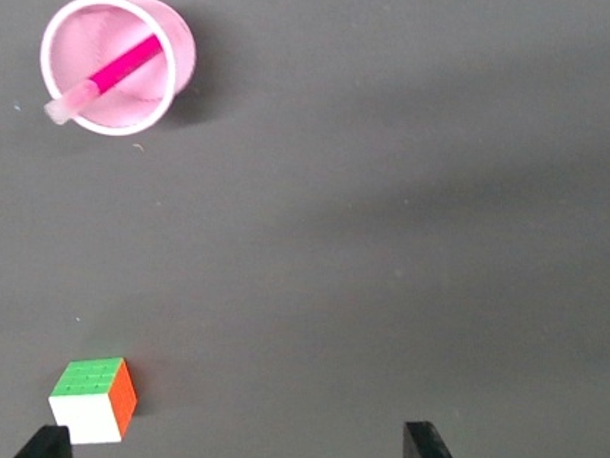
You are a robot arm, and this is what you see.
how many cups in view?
just one
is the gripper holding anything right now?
No, there's nothing between the gripper fingers.
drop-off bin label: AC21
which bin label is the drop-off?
AC21
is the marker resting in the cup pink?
yes, it's pink
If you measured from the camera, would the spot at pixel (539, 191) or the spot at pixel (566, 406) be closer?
The spot at pixel (539, 191) is nearer the lens.
